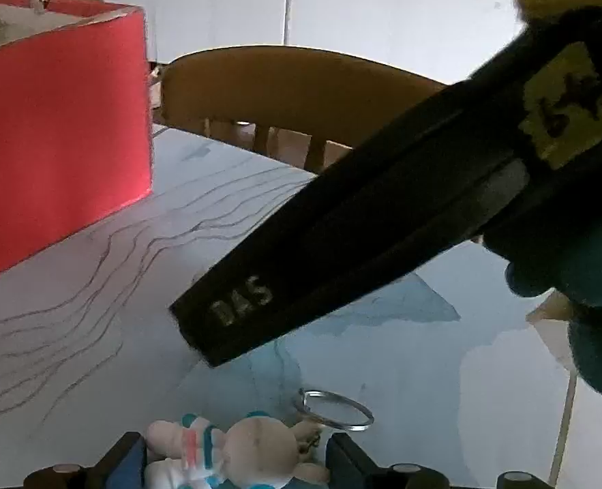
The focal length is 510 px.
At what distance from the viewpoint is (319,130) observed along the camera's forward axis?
446mm

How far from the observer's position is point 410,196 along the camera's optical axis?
75 millimetres

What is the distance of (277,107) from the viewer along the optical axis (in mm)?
447

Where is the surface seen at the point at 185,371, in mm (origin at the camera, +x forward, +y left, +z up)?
(185, 43, -47)

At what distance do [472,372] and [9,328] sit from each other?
7.74 inches

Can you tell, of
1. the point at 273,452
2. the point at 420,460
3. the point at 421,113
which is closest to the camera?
the point at 421,113

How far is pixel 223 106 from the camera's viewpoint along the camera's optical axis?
45.3 centimetres

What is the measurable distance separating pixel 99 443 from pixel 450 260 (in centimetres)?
19.0

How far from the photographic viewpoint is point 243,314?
0.099 m

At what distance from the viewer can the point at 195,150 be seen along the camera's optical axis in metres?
0.327

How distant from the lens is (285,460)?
13.8 centimetres

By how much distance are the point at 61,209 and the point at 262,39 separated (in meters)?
1.862

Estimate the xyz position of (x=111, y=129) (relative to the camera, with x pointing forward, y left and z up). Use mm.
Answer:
(233, 89, 58)

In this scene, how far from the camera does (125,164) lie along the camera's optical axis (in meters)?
0.252

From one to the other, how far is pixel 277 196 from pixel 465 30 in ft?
5.058

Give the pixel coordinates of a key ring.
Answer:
[335, 409]

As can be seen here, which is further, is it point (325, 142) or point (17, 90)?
point (325, 142)

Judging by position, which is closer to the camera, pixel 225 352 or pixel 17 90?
pixel 225 352
